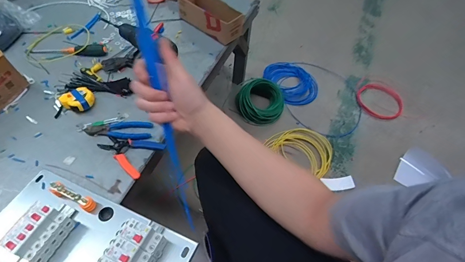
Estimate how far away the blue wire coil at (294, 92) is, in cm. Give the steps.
Edges: (275, 62), (310, 102)
Actual size across the line of sight ≈ 27.7 cm
Size in the image = √((310 - 275)² + (102 - 62)²) = 53 px
Focal length ≈ 290 px
Depth = focal length · actual size / size in the image = 290 · 27.7 / 53 = 151.6 cm
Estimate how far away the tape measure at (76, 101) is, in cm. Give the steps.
Edges: (57, 99), (95, 99)
Actual size across the line of sight ≈ 10.1 cm
Size in the image = 95 - 57 = 38 px
Depth = focal length · actual size / size in the image = 290 · 10.1 / 38 = 77.1 cm
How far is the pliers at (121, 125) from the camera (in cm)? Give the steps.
Edges: (84, 128), (151, 128)
Actual size across the line of sight ≈ 17.1 cm
Size in the image = 151 - 84 = 67 px
Depth = focal length · actual size / size in the image = 290 · 17.1 / 67 = 74.0 cm
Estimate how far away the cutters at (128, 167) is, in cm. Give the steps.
Edges: (98, 143), (137, 179)
Actual size across the line of sight ≈ 12.8 cm
Size in the image = √((137 - 98)² + (179 - 143)²) = 53 px
Depth = focal length · actual size / size in the image = 290 · 12.8 / 53 = 70.0 cm
